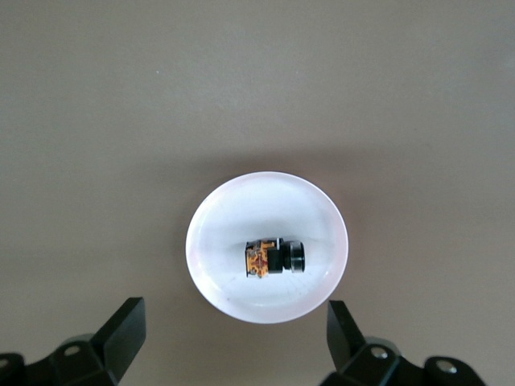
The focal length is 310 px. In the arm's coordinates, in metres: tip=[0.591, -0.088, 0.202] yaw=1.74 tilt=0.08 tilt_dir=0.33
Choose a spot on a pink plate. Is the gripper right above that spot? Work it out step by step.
Pink plate: at (234, 226)
Going straight down, the gripper lands at: (246, 213)
Gap right in the image ~ -0.013 m
Gap up in the image ~ -0.017 m
Image right, in the arm's axes = (cos(yaw), sin(yaw)) = (cos(1.74), sin(1.74)) = (-0.168, 0.986)
Image up, in the arm's axes = (-sin(yaw), cos(yaw)) = (-0.986, -0.168)
Move = gap right * image right + gap up * image up = -0.013 * (-0.168, 0.986) + (-0.017) * (-0.986, -0.168) = (0.019, -0.010) m
Goal = tip + move = (0.591, -0.088) + (0.019, -0.010) = (0.610, -0.098) m
Distance to move = sqrt(0.019**2 + (-0.010)**2) = 0.021 m
Lined up (within 0.02 m)? 0.021 >= 0.02, so no
